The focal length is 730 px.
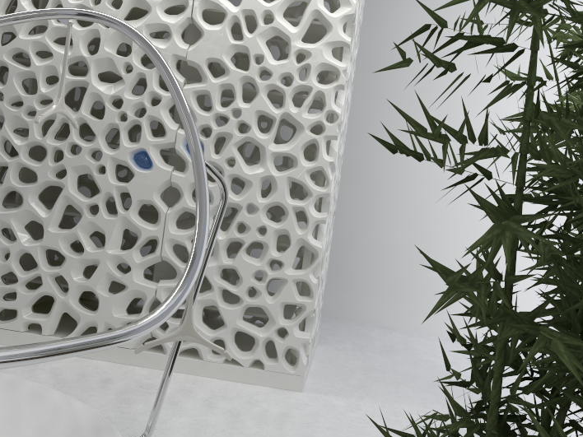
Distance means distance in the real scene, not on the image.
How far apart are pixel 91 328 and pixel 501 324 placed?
3.86 metres

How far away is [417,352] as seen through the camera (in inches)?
236

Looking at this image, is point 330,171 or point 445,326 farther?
point 445,326

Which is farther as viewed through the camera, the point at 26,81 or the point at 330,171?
the point at 26,81

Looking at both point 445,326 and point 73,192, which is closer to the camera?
point 73,192

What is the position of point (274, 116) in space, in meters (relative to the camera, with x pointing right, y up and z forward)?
(-0.10, 0.63, 4.50)

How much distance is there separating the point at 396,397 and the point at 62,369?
2080mm

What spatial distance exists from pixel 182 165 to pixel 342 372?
184 centimetres

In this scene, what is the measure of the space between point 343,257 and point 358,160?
2.97 ft

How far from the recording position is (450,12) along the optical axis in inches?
257

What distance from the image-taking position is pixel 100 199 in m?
4.66

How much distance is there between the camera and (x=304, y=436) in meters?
3.88

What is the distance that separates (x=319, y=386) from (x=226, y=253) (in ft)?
3.46

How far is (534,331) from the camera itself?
1.47 meters

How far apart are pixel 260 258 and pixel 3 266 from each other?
5.43ft

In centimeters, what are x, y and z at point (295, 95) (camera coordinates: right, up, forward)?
(2, 79, 469)

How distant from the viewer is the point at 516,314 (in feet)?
4.78

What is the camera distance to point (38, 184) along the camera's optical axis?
4.70m

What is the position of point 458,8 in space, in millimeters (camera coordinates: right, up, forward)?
(1516, 1909, 6520)

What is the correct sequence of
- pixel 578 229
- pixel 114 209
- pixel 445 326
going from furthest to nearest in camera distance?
1. pixel 445 326
2. pixel 114 209
3. pixel 578 229

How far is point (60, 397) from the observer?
359 cm

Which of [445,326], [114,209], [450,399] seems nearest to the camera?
[450,399]

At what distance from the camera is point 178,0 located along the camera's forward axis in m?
4.54
